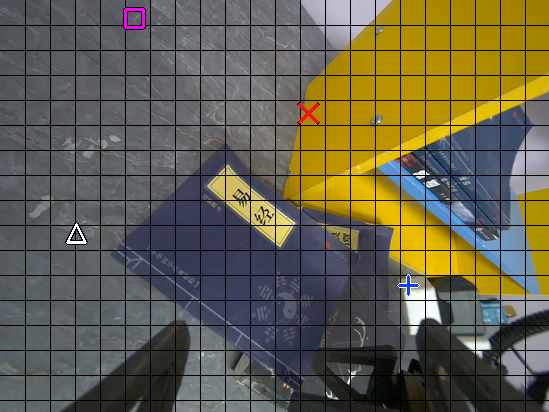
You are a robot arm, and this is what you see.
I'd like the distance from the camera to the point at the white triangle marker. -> 7.4 inches
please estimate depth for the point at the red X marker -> 12.9 inches
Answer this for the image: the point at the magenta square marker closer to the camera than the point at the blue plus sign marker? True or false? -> false
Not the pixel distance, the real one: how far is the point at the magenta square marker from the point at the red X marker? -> 8.5 inches
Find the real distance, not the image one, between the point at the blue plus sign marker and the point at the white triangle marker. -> 9.6 inches
